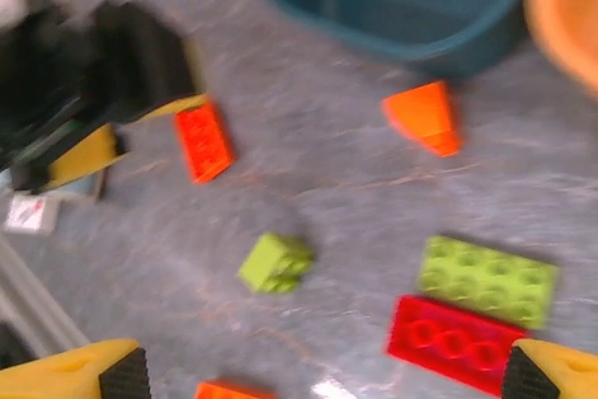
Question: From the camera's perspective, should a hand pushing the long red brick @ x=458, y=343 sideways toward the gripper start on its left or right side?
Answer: right

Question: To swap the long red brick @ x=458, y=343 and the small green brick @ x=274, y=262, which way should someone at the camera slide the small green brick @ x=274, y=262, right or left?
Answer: right

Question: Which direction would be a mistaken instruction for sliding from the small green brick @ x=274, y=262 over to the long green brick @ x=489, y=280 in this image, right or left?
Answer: left

